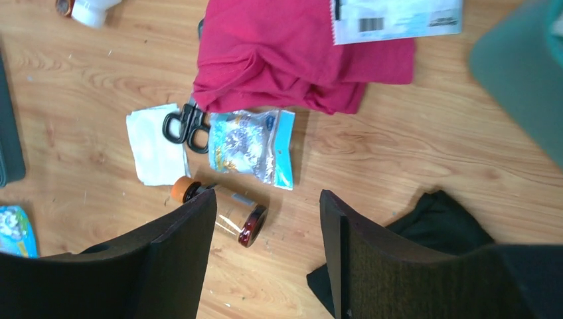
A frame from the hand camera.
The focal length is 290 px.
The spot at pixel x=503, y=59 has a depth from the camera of 6 in.
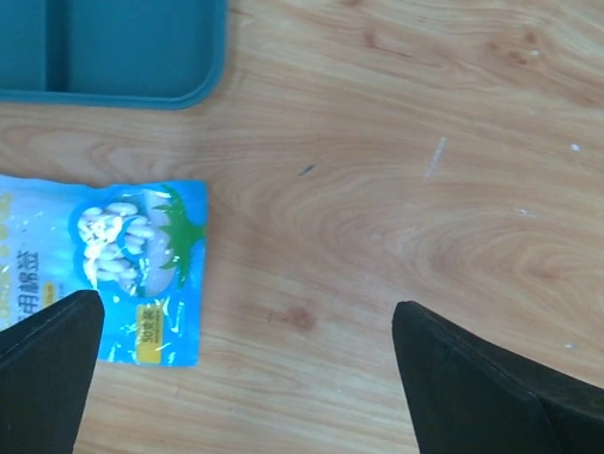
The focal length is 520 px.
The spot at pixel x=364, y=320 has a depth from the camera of 11 in.
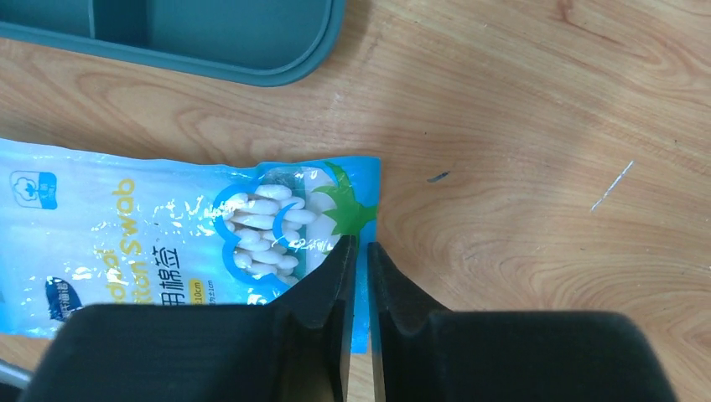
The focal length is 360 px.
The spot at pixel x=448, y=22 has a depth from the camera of 5 in.
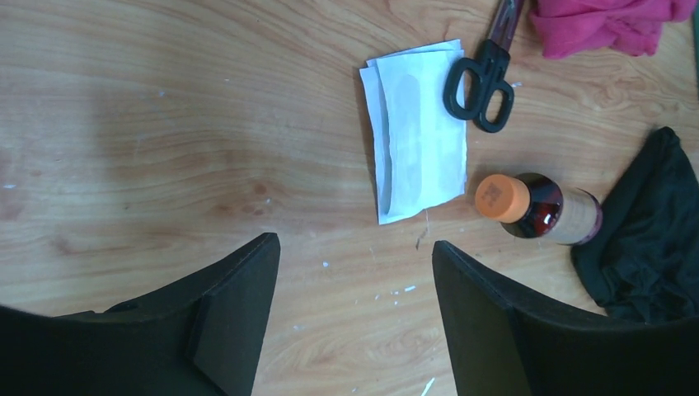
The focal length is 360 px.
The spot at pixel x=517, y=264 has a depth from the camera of 12 in.
